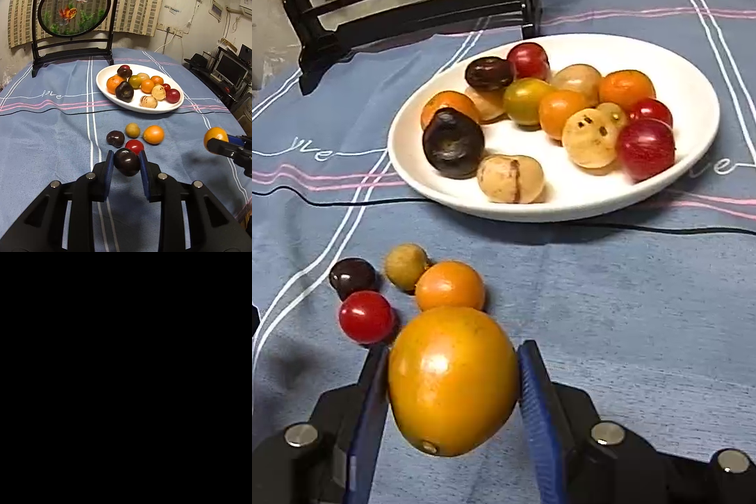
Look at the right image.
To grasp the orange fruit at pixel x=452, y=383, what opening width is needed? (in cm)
3.4
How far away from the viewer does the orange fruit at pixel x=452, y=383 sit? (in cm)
9.8
